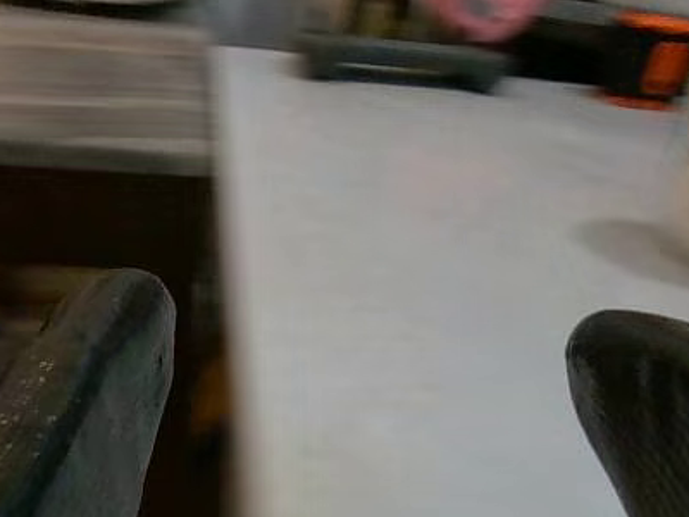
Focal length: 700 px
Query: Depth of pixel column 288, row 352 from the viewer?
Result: ~229 mm
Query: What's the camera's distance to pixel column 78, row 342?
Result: ~74 mm
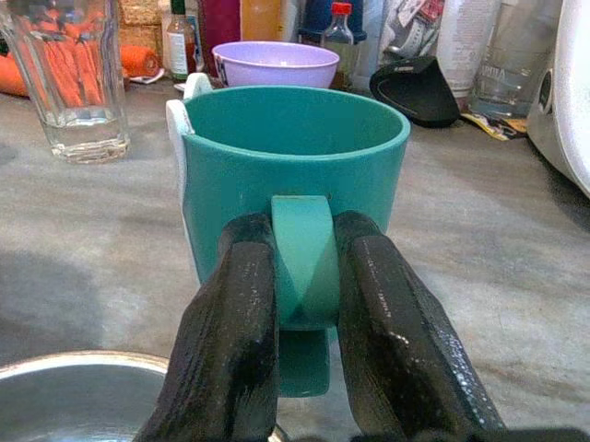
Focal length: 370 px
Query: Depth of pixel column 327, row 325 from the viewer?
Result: ~85 mm
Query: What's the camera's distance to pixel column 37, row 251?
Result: ~208 mm
